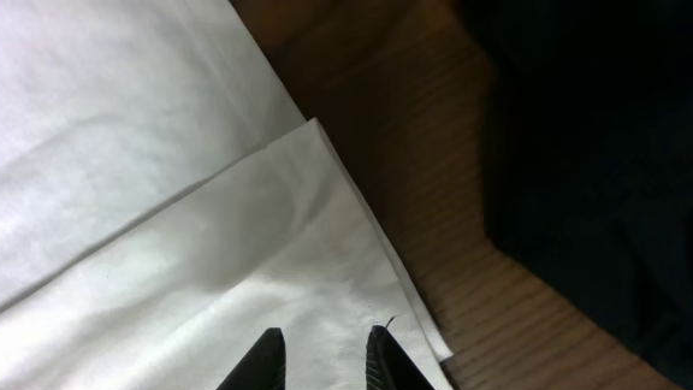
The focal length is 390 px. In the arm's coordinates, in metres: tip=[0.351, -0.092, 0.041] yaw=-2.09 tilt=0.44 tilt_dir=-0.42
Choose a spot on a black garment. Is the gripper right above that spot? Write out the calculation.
Black garment: at (598, 158)
Spot straight below the gripper: (332, 309)
Gap right in the picture ≈ 0.074 m
Gap up in the picture ≈ 0.052 m
Picture right, in the arm's axes = (cos(yaw), sin(yaw)) = (cos(-2.09), sin(-2.09)) = (-0.496, -0.868)
Picture up, in the arm's axes = (-sin(yaw), cos(yaw)) = (0.868, -0.496)
Move = gap right × picture right + gap up × picture up = 0.074 × (-0.496, -0.868) + 0.052 × (0.868, -0.496) = (0.008, -0.090) m
New position = tip + move = (0.351, -0.092) + (0.008, -0.090) = (0.359, -0.182) m
Length of the move = √(0.008² + (-0.090)²) = 0.090 m
Lined up (within 0.02 m)? 0.090 ≥ 0.02, so no
